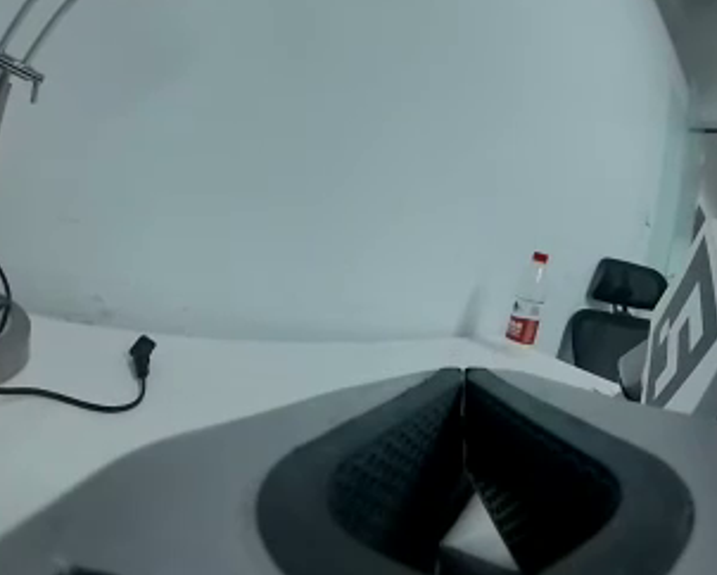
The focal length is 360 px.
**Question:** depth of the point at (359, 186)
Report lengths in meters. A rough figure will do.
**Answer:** It's 0.56 m away.

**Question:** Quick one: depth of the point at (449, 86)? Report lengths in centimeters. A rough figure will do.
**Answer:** It's 58 cm away.

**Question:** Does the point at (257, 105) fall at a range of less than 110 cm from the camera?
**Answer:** yes

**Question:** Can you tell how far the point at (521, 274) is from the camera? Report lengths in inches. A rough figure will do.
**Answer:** Approximately 34 in.

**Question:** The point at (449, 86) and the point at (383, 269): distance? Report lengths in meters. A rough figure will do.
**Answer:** Best guess: 0.37 m.

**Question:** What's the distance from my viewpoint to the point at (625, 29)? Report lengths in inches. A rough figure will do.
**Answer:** Roughly 34 in.

